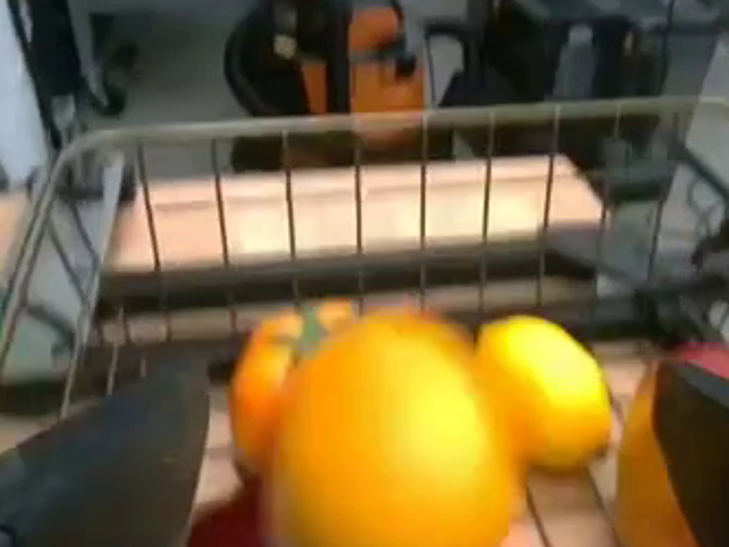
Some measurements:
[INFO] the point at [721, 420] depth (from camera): 3.5 in
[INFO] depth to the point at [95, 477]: 2.8 in
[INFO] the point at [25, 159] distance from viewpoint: 78.1 in
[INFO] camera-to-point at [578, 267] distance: 15.4 in
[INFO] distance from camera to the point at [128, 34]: 115.9 in
